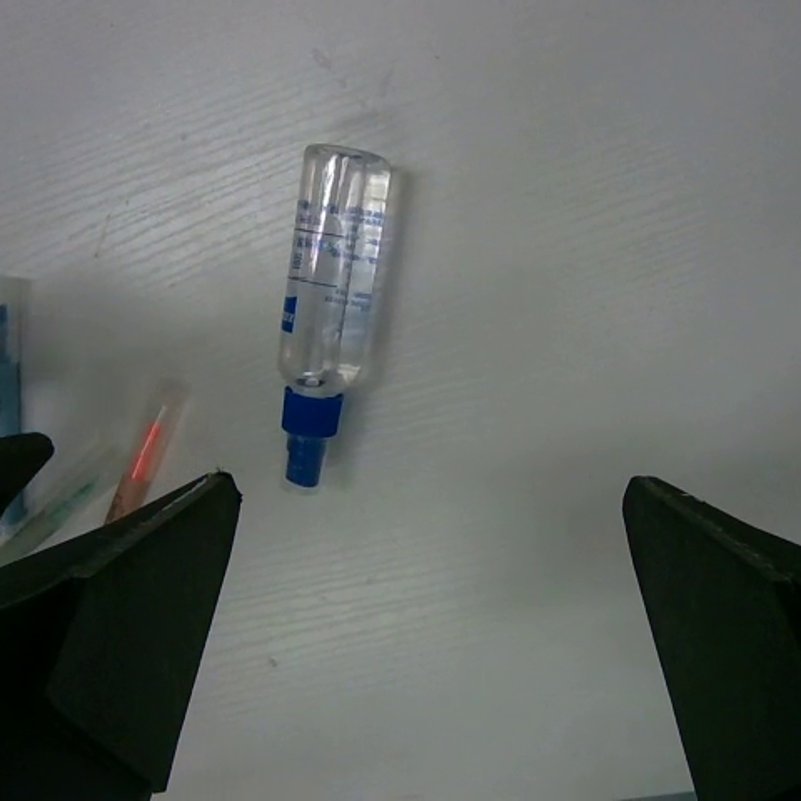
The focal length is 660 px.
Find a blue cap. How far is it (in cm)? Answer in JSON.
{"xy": [311, 418], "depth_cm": 24.9}
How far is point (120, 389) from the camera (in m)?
0.286
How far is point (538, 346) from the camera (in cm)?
25.3
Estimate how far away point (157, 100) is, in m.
0.261
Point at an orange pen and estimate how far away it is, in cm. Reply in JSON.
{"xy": [171, 396], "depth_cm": 28.2}
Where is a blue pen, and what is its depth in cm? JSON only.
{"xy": [4, 292], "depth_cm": 28.7}
